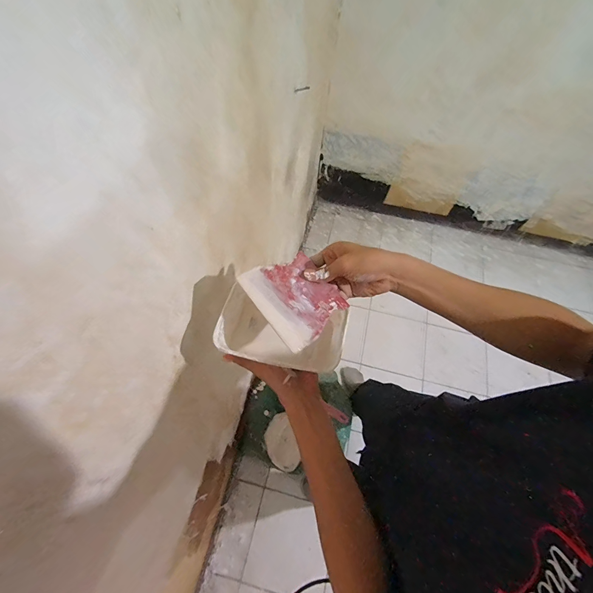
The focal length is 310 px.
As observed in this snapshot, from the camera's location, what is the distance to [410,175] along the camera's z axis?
167.2cm

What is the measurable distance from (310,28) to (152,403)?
1481 millimetres

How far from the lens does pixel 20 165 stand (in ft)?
0.616

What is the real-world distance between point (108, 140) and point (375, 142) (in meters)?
1.554

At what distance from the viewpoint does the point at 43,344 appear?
22.7 centimetres

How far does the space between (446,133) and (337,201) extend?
0.681m

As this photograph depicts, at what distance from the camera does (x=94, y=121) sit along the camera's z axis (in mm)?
230

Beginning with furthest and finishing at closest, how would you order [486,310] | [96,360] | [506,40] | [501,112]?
[501,112] → [506,40] → [486,310] → [96,360]

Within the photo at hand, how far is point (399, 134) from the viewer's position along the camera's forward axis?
149.2 cm

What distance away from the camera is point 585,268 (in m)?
1.854

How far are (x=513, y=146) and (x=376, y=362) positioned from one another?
3.861ft

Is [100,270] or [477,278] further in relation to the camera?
[477,278]

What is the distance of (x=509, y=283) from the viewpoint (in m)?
1.842

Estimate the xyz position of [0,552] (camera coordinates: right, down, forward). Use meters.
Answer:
(-0.214, 0.185, 0.227)

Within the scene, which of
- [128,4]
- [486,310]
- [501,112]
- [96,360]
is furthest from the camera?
[501,112]

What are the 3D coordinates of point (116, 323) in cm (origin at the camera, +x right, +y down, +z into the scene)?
(-17.5, 2.7, 30.6)

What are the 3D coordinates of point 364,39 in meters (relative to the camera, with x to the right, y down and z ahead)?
(0.265, -1.005, 1.228)

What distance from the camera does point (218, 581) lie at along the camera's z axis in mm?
1128

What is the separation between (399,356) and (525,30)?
1.291 metres

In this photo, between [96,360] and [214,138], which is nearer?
[96,360]

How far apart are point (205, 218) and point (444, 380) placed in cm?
140.1

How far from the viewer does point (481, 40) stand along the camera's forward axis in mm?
1083

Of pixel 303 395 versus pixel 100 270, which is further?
pixel 303 395
